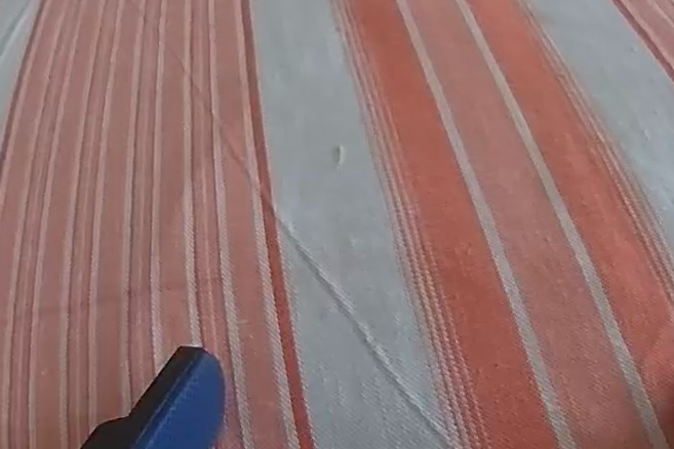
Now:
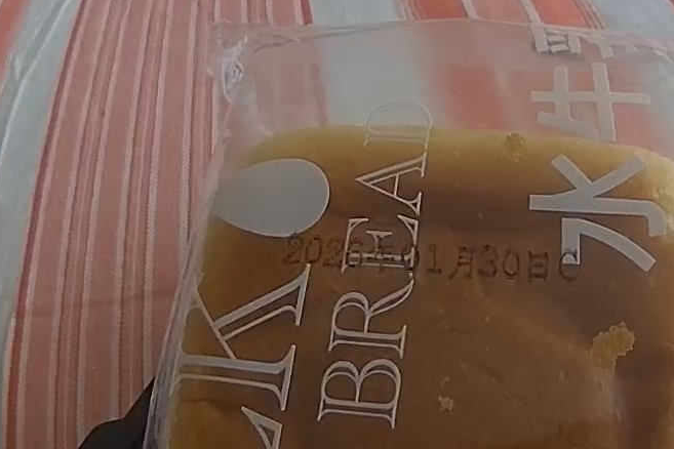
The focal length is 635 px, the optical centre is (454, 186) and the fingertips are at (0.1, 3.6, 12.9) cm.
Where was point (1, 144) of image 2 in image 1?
out of view
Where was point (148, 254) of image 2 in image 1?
[93, 263]
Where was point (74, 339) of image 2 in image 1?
[25, 347]
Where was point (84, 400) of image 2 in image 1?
[35, 405]
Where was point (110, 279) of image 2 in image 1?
[58, 288]
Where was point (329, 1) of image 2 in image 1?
[269, 10]
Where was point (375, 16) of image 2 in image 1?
[313, 23]
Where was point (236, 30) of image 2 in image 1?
[179, 42]
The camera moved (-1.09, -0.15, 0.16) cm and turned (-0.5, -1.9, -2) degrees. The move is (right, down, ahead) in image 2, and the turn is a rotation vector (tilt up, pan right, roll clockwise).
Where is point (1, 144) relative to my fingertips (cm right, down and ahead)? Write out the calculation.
In image 1: out of view, so can't triangulate
Depth by eye ≈ 15.5 cm
Right of the camera ≈ -13.6 cm
Down from the camera ≈ -1.3 cm
From the fingertips = (right, down, depth) − fingertips = (-13.6, -1.3, 15.5) − (0.1, 3.6, 12.9) = (-13.7, -4.9, 2.6) cm
If I closed now, would that point be between the fingertips? no
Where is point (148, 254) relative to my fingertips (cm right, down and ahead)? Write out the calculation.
In image 1: (93, 263)
Lens distortion: too large to triangulate
Depth by eye ≈ 13.4 cm
Right of the camera ≈ -7.1 cm
Down from the camera ≈ 1.6 cm
From the fingertips = (right, down, depth) − fingertips = (-7.1, 1.6, 13.4) − (0.1, 3.6, 12.9) = (-7.2, -2.0, 0.5) cm
If I closed now, would that point be between the fingertips? no
